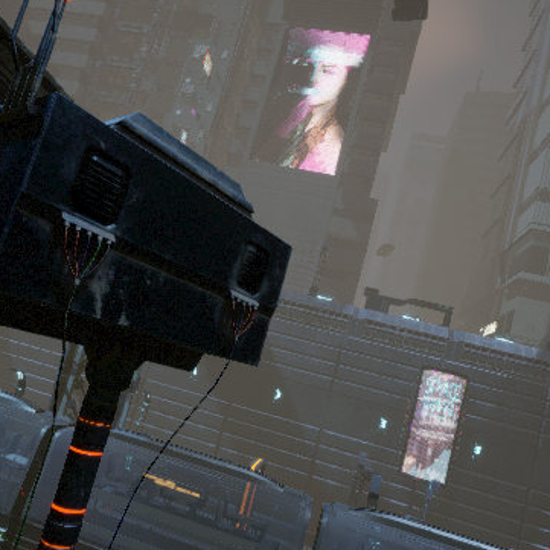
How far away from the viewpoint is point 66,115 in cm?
301

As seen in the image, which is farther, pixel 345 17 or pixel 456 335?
pixel 345 17

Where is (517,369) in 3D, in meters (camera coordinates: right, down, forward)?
(14.51, 5.82, 30.00)

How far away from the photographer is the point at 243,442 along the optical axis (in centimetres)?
2989

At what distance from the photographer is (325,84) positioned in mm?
66076

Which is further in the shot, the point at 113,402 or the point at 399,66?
the point at 399,66

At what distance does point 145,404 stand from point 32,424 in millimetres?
11147

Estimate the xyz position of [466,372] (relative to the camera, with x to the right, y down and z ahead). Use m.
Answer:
(11.40, 5.96, 29.60)

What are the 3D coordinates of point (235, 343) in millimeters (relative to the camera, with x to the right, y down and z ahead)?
(-362, 619, 4260)

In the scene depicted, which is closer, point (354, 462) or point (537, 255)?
point (354, 462)

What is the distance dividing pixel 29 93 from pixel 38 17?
199ft

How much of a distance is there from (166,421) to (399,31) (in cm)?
4436

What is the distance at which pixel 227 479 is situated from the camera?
29640 mm

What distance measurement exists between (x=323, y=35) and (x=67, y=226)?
238ft

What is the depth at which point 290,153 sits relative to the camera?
67549 mm

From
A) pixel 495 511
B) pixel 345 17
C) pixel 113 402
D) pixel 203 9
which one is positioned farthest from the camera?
pixel 203 9

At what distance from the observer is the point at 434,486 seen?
23.3 m

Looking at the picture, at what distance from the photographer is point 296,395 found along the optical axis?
1200 inches

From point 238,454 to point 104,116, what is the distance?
127 feet

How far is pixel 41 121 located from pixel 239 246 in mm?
1873

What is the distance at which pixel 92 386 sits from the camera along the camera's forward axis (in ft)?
12.4

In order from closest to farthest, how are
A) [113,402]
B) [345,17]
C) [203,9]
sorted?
[113,402] → [345,17] → [203,9]

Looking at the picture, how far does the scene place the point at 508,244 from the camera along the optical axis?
57.4 metres
